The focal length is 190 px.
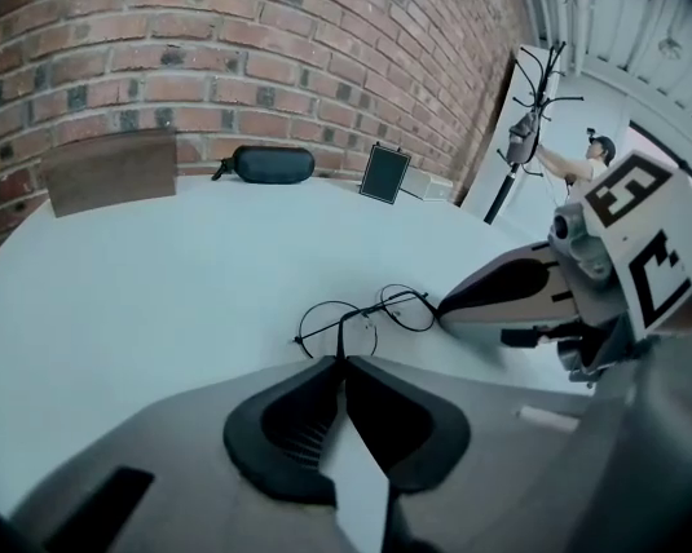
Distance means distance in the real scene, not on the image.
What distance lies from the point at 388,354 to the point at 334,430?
0.209ft

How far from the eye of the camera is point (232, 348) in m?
0.109

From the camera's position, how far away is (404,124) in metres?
0.544

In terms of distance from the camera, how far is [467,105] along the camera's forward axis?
0.664 meters

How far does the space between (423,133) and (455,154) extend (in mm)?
402

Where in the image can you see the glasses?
(365, 321)

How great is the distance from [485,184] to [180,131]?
1.490m

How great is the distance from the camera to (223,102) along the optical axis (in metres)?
0.244

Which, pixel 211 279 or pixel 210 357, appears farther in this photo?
pixel 211 279

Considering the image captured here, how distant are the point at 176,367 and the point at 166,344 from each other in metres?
0.018

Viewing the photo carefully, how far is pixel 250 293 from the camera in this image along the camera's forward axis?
14.3 centimetres

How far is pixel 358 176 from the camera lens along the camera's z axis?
581 millimetres

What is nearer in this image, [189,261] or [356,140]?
[189,261]

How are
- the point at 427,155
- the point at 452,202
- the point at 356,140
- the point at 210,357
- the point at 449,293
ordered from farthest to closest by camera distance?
the point at 452,202
the point at 427,155
the point at 356,140
the point at 449,293
the point at 210,357

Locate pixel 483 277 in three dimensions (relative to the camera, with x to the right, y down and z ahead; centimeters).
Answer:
(11.6, 0.2, 14.7)

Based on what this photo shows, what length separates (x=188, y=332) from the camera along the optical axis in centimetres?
10.4

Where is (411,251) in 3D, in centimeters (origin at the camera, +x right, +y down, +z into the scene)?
(9.7, -3.6, 27.7)

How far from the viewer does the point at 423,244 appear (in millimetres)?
307
